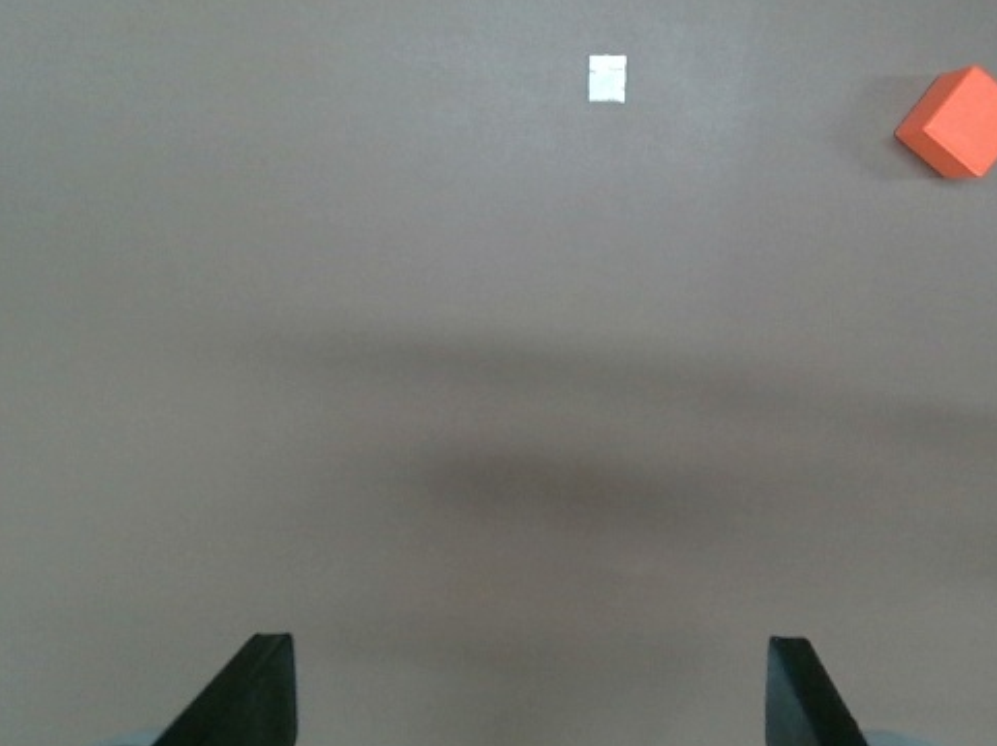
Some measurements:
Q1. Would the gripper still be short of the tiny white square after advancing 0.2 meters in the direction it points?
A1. Yes.

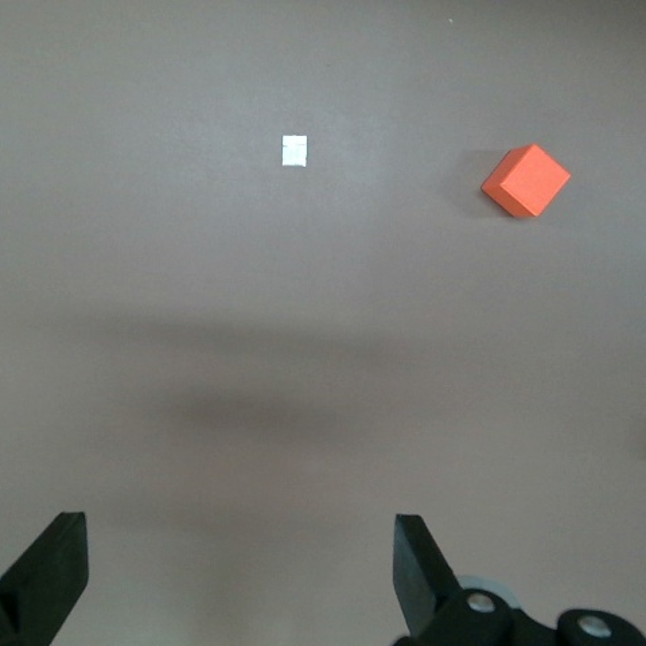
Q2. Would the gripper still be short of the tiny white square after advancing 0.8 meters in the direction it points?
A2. No.

